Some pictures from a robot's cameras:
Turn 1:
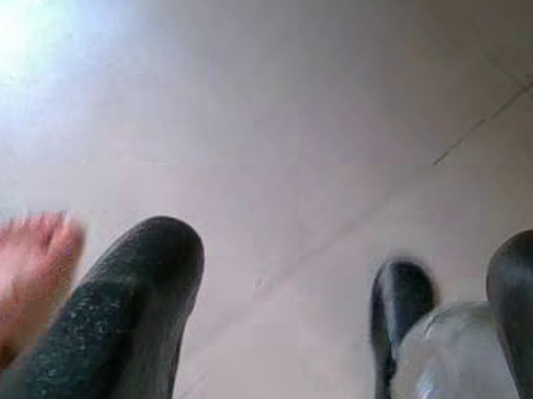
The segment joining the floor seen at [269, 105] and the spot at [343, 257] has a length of 7.4 inches.
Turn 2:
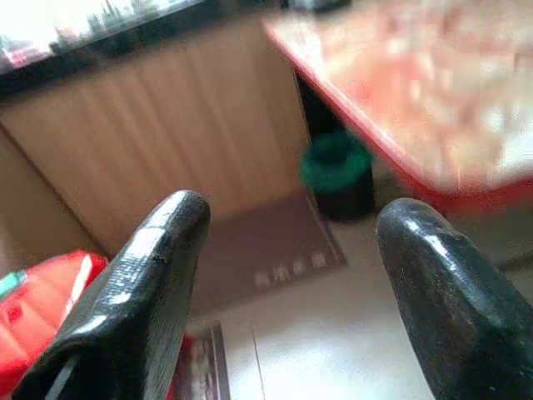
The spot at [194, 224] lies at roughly 3.5 inches from the camera.
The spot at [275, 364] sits 33.7 inches from the camera.
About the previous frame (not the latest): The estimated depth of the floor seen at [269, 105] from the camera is 25.8 inches.
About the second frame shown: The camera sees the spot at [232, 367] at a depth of 34.7 inches.
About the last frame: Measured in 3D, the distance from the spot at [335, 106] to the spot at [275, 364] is 29.5 inches.
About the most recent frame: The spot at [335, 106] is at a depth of 11.7 inches.
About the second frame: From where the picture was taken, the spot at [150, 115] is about 43.6 inches away.
